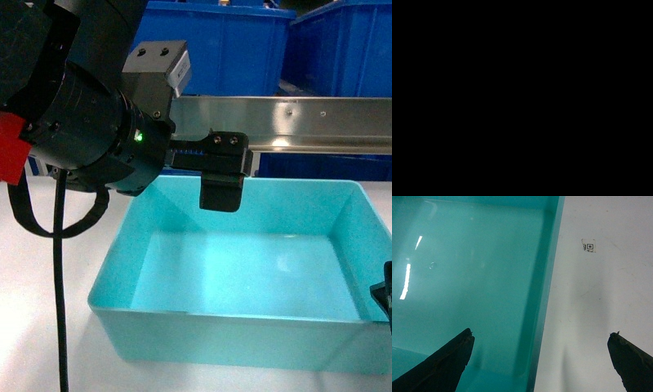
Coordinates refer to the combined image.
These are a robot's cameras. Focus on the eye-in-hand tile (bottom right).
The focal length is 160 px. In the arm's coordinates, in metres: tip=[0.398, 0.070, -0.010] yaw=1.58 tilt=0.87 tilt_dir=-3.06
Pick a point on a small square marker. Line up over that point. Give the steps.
Small square marker: pixel (590, 246)
Spot straight below the gripper: (540, 343)
Error right in the picture ~ 0.066 m
Error up in the picture ~ 0.121 m
Picture right, in the arm's axes = (cos(yaw), sin(yaw)) = (cos(1.58), sin(1.58)) = (-0.009, 1.000)
Picture up, in the arm's axes = (-sin(yaw), cos(yaw)) = (-1.000, -0.009)
Move = error right * picture right + error up * picture up = 0.066 * (-0.009, 1.000) + 0.121 * (-1.000, -0.009) = (-0.122, 0.065) m
Goal = tip + move = (0.398, 0.070) + (-0.122, 0.065) = (0.276, 0.135) m
Distance to move = sqrt((-0.122)**2 + 0.065**2) = 0.138 m
Lined up already (within 0.02 m)? 0.138 >= 0.02, so no
